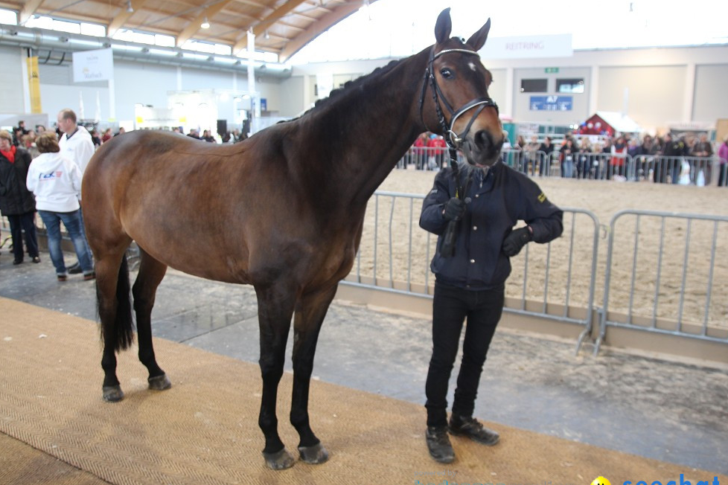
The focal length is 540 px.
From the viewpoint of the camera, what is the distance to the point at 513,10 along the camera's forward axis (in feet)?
74.1

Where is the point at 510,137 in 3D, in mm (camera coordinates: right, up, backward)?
(6018, 4339, -22276)

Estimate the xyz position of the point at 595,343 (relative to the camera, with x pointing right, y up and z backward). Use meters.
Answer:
(1.99, -0.87, -4.66)

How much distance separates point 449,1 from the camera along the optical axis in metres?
22.4

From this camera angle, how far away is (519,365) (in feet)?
13.9

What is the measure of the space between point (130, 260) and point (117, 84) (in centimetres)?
2354

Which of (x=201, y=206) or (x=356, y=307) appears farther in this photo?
(x=356, y=307)

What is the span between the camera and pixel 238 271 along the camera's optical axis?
277cm

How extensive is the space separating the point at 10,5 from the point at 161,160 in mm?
24072

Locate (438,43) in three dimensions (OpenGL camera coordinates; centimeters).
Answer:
(30, 81, -218)

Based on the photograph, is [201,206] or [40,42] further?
[40,42]

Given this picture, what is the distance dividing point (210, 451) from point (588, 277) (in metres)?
4.69

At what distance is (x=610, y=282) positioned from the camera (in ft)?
19.8

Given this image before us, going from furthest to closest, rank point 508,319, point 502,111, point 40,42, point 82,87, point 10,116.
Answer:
point 502,111 > point 82,87 > point 40,42 > point 10,116 > point 508,319

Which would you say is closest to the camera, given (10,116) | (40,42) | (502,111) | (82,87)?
(10,116)

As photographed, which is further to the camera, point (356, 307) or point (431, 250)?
point (431, 250)

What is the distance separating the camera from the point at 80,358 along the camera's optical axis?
13.3 feet

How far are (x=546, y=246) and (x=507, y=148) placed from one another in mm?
11902

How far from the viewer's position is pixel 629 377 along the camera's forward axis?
13.2 feet

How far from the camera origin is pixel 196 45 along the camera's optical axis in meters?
30.6

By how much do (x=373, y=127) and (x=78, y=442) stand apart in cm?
229

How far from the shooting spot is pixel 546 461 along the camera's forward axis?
2789mm

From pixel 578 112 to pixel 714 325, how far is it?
26619 mm
